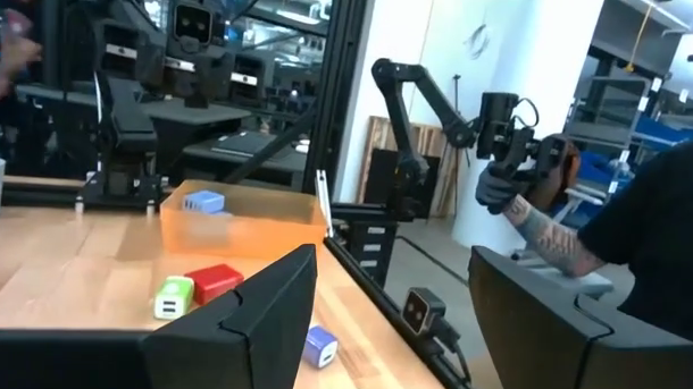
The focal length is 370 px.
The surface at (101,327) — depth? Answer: 1.2 feet
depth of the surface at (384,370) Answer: 1.3 feet
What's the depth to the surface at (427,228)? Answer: 12.7 feet
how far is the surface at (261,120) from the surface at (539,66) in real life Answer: 8.4 feet
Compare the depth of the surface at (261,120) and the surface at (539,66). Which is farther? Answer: The surface at (539,66)
